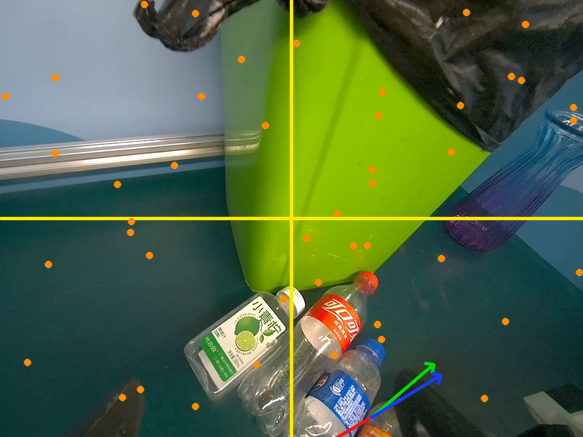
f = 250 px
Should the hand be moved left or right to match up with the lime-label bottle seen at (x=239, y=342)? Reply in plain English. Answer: Left, no doubt.
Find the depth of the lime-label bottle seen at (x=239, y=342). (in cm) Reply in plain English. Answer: The camera is 28 cm from the lime-label bottle seen at (x=239, y=342).
